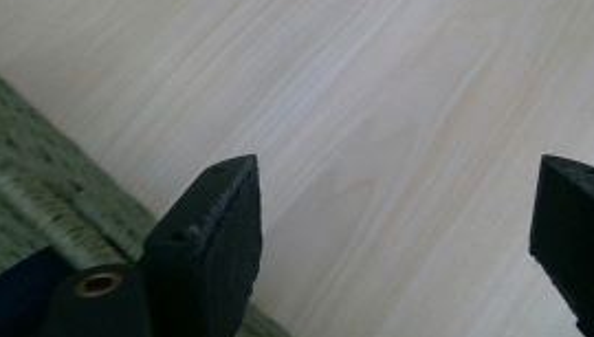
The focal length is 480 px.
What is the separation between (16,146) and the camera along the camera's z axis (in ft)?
0.62

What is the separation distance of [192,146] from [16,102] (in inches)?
3.70

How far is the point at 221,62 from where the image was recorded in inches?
11.51

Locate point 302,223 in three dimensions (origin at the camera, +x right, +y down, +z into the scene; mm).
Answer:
(4, 30, 261)

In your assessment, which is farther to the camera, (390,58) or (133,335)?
(390,58)

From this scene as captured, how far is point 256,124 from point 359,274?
0.336 ft

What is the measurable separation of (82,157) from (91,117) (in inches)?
1.37

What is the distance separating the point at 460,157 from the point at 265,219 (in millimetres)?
114

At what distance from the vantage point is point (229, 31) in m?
0.30

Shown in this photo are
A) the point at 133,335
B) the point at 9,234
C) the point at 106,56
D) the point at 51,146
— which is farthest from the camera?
the point at 106,56

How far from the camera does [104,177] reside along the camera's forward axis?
0.873 ft

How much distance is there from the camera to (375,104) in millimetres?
274

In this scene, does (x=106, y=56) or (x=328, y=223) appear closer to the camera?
(x=328, y=223)

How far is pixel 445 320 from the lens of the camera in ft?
0.79

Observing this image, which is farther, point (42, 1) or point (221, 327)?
point (42, 1)

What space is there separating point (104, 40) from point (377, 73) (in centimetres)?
16.8

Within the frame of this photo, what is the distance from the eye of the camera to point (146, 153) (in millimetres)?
282

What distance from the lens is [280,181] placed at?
0.27 m

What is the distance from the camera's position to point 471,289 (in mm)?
243

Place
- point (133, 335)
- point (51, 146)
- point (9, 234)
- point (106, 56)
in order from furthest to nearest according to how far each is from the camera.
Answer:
point (106, 56) → point (9, 234) → point (51, 146) → point (133, 335)

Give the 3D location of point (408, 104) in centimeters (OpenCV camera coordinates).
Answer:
(6.5, -3.7, 27.2)

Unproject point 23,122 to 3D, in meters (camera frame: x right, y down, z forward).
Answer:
(-0.127, -0.022, 0.240)

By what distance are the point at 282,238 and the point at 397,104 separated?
0.10m
